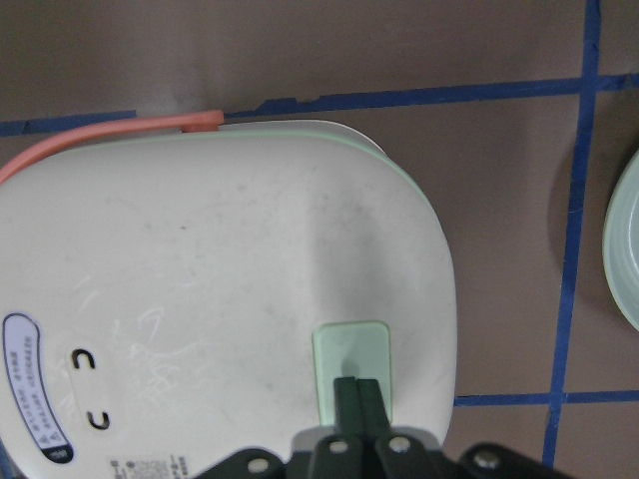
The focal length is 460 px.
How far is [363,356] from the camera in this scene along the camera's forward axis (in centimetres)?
15.5

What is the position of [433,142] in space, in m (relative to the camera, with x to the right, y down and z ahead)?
(0.073, -0.064, 0.312)

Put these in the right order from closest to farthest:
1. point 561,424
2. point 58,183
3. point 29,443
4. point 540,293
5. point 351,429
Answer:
point 351,429 → point 58,183 → point 29,443 → point 540,293 → point 561,424

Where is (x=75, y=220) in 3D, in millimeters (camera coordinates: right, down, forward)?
(-79, -5, 146)

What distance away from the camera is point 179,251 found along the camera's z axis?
14.7cm

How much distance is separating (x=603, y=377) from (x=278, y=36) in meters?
0.350

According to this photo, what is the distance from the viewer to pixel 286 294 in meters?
0.150

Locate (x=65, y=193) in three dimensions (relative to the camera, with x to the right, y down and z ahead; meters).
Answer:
(-0.083, -0.014, 0.147)

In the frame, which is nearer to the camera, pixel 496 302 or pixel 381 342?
pixel 381 342

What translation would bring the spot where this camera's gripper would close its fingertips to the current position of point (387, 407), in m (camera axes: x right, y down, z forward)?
(0.011, 0.000, 0.002)

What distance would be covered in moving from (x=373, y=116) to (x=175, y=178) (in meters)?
0.192

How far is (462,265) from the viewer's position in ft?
1.106

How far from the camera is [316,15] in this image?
11.49 inches

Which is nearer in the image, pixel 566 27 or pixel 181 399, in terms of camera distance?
pixel 181 399

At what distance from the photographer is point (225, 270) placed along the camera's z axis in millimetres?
148

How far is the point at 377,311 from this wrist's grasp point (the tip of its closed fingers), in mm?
37

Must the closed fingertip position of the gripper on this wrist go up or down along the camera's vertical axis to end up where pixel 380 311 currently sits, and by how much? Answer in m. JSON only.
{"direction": "up", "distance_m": 0.035}

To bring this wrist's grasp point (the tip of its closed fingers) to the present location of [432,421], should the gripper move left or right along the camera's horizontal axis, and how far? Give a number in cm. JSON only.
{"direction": "right", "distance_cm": 2.8}

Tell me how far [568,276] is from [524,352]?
2.67 inches

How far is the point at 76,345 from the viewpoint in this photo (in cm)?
15.8

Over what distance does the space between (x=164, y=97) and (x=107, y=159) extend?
7.09 inches

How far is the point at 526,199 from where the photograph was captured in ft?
1.049

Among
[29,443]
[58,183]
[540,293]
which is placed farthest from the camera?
[540,293]

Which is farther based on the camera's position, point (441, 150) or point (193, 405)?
point (441, 150)

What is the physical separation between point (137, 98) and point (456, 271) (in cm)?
25.5

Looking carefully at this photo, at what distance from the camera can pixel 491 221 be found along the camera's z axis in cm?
32.6
